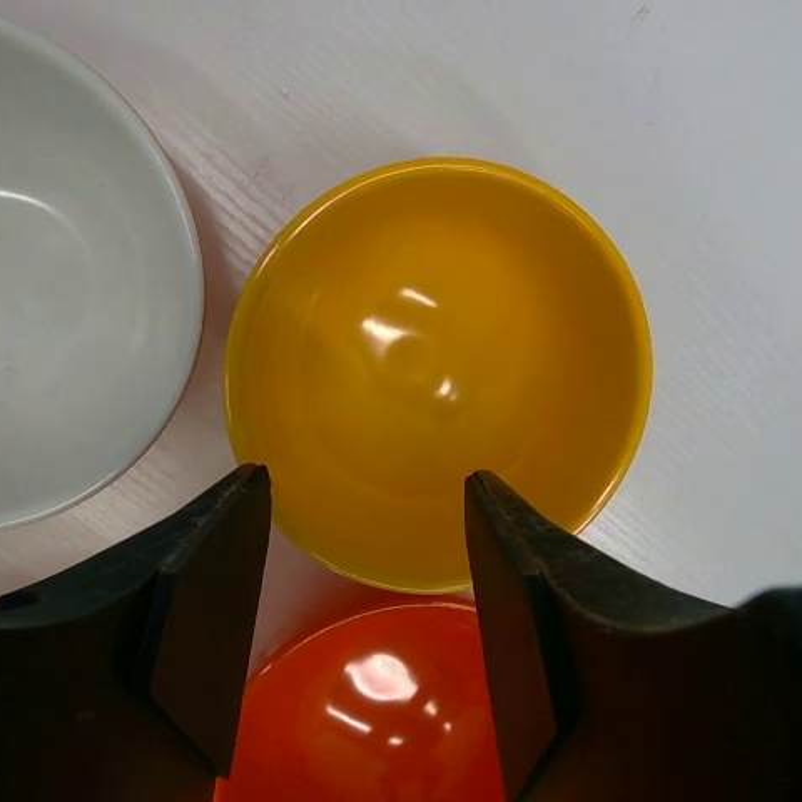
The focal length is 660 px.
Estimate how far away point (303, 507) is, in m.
0.176
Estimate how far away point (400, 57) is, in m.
0.199
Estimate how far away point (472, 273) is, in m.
0.182
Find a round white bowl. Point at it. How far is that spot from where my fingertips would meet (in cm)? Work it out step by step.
Where the fingertips would meet: pixel (368, 481), depth ≈ 14.9 cm
Round white bowl: pixel (30, 274), depth ≈ 18.4 cm
Ahead = object depth - fingertip depth = 18.4 - 14.9 = 3.5 cm
Right of the fingertips ≈ -9.7 cm
Down from the fingertips ≈ -5.5 cm
Total distance = sqrt(ahead^2 + right^2 + down^2) = sqrt(3.5^2 + (-9.7)^2 + (-5.5)^2) = 11.7 cm
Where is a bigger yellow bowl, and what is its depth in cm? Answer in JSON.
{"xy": [440, 326], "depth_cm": 19.3}
